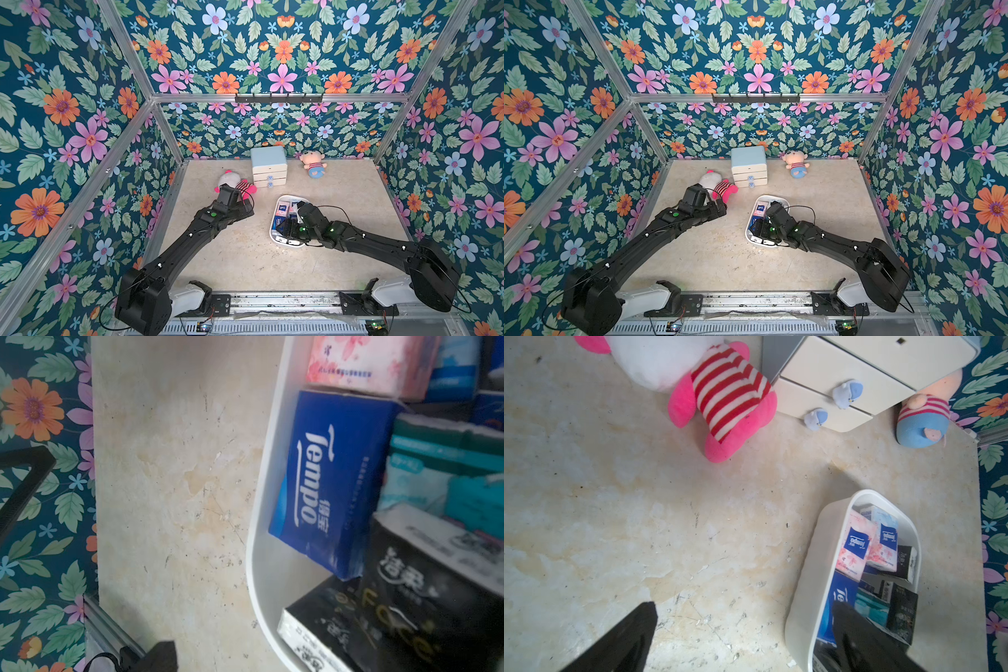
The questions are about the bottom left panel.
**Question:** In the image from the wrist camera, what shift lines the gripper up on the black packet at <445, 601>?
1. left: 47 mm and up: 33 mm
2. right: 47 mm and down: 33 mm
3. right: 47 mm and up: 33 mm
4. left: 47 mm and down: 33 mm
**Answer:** 3

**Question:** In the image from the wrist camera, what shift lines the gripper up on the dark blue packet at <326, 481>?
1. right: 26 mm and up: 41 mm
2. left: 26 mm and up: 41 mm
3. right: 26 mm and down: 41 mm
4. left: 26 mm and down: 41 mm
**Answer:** 1

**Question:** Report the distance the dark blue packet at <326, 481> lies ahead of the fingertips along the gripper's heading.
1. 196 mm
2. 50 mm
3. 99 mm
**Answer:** 2

